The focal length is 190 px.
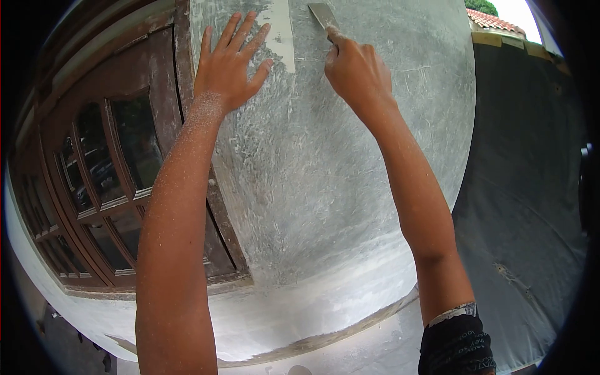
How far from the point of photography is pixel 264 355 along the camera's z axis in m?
0.91

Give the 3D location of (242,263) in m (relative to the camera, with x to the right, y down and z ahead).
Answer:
(-0.155, 0.194, 0.481)

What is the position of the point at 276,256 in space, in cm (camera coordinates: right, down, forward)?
(-5.7, 16.0, 45.9)

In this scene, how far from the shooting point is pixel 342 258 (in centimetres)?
54.8

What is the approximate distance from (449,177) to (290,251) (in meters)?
0.64

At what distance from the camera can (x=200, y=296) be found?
0.14 m

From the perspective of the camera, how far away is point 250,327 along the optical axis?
0.63m

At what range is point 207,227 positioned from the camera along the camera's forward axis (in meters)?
0.40

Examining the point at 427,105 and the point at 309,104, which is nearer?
the point at 309,104

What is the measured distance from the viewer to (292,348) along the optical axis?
938 millimetres

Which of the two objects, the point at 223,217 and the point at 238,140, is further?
the point at 223,217

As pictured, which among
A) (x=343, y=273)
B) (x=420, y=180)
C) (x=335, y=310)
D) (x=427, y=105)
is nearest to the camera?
(x=420, y=180)

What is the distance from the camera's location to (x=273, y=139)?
12.81 inches

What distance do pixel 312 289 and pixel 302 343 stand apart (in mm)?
710

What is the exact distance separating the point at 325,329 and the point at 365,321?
1.288 feet

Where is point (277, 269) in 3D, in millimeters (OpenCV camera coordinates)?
(-59, 206, 483)

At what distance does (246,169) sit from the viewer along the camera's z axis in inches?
13.17

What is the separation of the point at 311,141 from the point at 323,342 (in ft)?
4.53

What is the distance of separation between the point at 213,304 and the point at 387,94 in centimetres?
66.3

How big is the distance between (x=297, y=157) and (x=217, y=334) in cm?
80.1

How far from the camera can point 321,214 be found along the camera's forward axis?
439mm

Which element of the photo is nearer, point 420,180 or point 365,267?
point 420,180

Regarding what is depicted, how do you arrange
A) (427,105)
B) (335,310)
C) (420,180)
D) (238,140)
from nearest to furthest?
(420,180)
(238,140)
(427,105)
(335,310)
